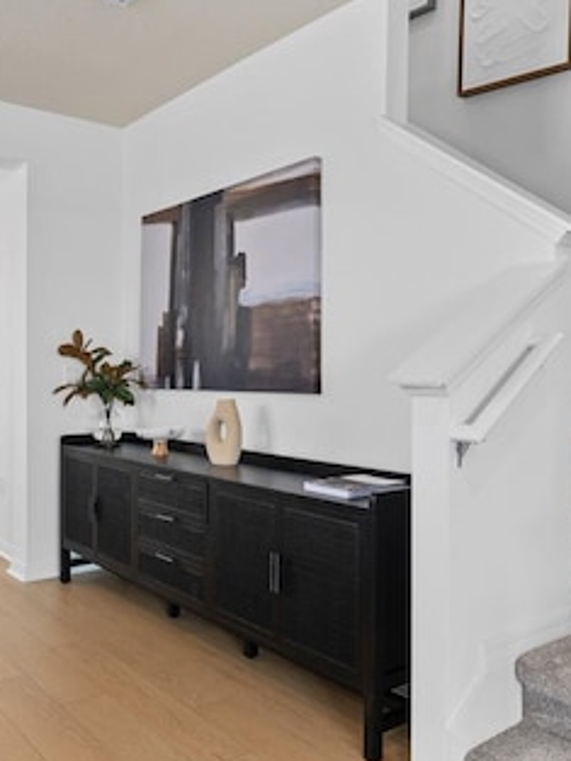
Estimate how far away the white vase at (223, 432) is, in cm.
362.9
